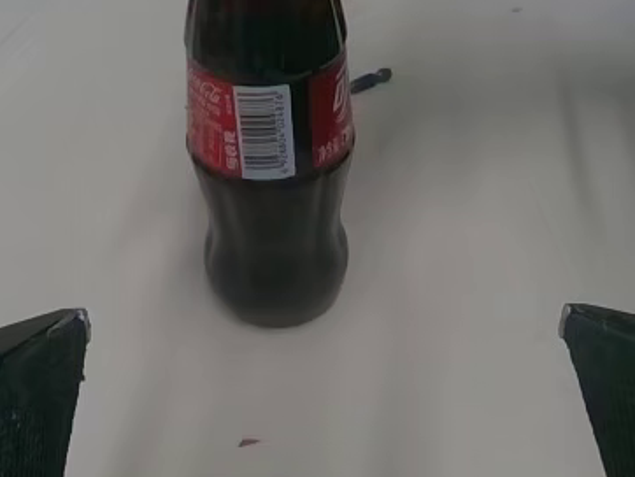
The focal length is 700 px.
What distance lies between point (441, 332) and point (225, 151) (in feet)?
0.38

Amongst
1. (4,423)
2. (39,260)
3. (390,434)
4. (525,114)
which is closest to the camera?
(4,423)

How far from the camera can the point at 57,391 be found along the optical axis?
87 millimetres

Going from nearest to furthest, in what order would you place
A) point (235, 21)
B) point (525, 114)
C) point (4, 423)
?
point (4, 423)
point (235, 21)
point (525, 114)

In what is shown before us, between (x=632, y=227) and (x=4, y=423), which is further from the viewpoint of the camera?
(x=632, y=227)

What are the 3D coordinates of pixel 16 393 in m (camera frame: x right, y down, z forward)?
(-0.033, 0.017, 0.073)

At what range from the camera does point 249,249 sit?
0.742 feet

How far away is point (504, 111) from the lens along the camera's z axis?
0.36 meters

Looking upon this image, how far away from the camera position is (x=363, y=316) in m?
0.27

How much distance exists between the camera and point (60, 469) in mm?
87

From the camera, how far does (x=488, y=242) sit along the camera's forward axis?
0.30 m

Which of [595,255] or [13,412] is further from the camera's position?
[595,255]

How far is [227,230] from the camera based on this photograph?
224mm

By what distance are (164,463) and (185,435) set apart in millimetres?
12

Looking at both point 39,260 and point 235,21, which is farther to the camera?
point 39,260

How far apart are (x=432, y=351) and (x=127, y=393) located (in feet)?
0.37

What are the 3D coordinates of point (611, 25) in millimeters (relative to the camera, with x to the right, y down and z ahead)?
(173, -126, 427)

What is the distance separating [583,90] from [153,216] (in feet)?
0.77

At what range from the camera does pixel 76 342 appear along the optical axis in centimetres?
9.9

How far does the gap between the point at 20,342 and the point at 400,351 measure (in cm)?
19.2

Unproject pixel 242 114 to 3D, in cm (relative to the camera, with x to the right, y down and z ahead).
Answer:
(-2.1, -3.3, 18.8)

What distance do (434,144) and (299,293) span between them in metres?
0.13

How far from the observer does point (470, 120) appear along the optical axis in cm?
35.9
